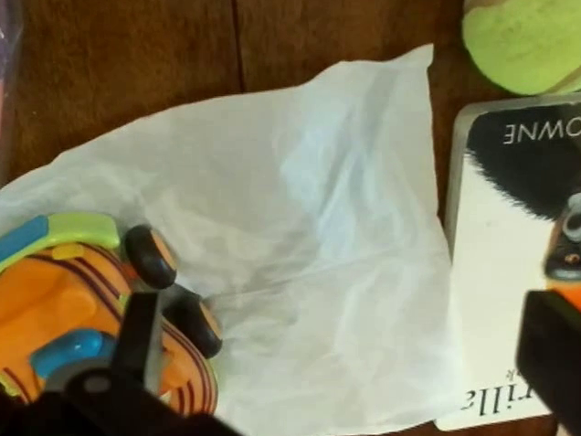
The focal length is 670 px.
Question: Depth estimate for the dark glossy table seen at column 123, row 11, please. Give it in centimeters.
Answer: ~25.4cm

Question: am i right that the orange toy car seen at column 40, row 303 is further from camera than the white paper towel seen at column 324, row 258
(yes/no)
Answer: no

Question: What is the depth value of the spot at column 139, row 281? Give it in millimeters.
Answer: ~278mm

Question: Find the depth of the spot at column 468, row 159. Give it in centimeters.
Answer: ~31.5cm

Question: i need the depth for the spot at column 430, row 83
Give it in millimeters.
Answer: ~305mm

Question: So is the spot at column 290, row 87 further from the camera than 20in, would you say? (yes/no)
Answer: no

